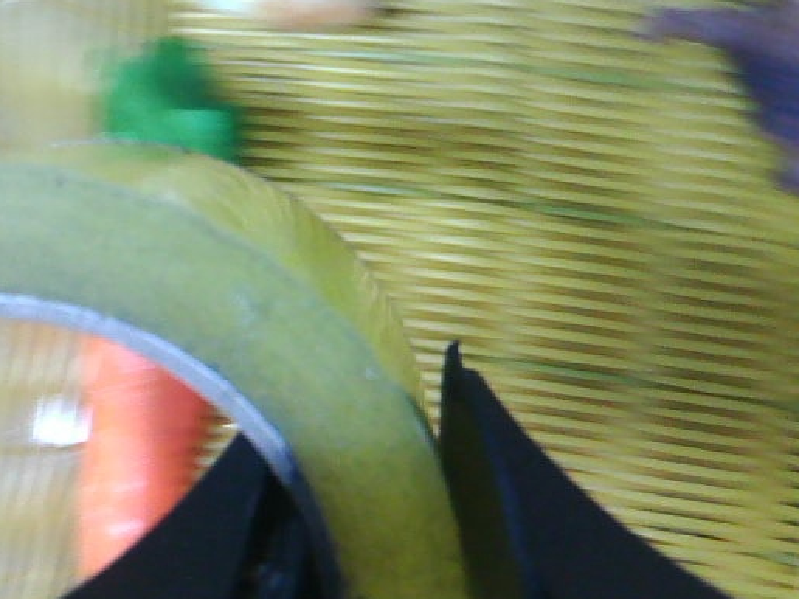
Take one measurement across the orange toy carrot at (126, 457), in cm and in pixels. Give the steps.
Actual size ~ 3.2 cm
Edge pixels: (84, 456), (195, 460)
Apparent size = sqrt((195 - 84)**2 + (460 - 456)**2) = 111 px
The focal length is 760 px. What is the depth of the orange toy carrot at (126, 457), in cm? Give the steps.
Depth = focal length * actual size / apparent size = 760 * 3.2 / 111 = 21.9 cm
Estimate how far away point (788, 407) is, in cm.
23.2
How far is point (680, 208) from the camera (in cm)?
23.8
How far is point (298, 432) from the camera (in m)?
0.083
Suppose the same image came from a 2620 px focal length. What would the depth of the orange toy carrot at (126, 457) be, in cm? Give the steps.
Depth = focal length * actual size / apparent size = 2620 * 3.2 / 111 = 75.5 cm
